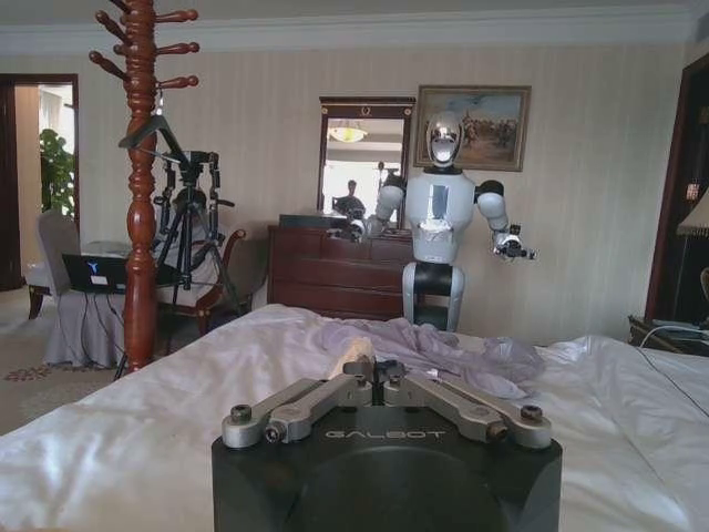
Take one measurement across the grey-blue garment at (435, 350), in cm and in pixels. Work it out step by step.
Real size ≈ 58.7 cm
Opposite edges: (328, 323), (536, 376)
Apparent size = √((536 - 328)² + (376 - 323)²) = 215 px
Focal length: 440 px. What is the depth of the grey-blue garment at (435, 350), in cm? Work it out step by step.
Depth = focal length · real size / apparent size = 440 · 58.7 / 215 = 120.1 cm
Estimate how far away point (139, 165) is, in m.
1.236
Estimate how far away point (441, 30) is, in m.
3.210
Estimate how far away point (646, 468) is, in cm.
70.7
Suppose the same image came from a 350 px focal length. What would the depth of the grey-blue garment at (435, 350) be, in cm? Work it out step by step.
Depth = focal length · real size / apparent size = 350 · 58.7 / 215 = 95.6 cm
